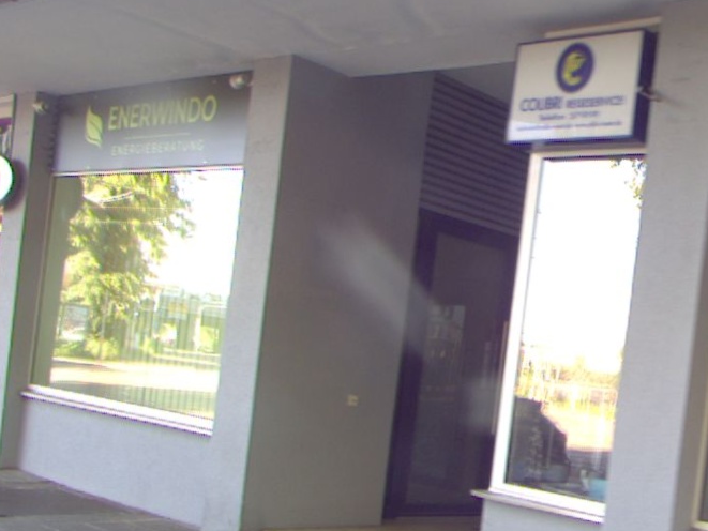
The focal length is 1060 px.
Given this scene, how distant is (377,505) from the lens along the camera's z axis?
798 cm

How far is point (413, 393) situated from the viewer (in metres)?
8.54

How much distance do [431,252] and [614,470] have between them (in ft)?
11.7

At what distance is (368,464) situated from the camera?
7935 mm

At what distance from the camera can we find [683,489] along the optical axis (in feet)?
15.5

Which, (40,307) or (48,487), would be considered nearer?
(48,487)

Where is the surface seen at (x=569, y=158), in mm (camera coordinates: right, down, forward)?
(1161, -566, 5772)

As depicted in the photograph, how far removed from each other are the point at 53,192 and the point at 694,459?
23.1 ft

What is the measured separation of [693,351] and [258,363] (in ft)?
11.2

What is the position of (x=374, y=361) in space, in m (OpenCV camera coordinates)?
(0.15, 0.68, 7.96)

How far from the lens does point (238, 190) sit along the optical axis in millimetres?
9114

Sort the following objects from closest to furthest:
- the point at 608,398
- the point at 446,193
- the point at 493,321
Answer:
the point at 608,398
the point at 446,193
the point at 493,321

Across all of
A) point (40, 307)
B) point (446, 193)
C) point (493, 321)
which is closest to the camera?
point (446, 193)

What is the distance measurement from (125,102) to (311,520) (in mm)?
3750

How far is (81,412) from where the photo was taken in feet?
30.7

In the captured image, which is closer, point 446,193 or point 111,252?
point 446,193

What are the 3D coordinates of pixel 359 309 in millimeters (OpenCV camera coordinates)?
(49, 313, 7887)

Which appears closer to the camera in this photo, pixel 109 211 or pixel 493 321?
pixel 493 321

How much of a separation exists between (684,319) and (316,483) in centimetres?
356

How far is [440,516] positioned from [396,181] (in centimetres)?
267

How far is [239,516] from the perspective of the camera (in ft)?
23.9

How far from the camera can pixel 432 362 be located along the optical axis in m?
8.88

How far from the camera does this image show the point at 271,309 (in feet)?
24.3
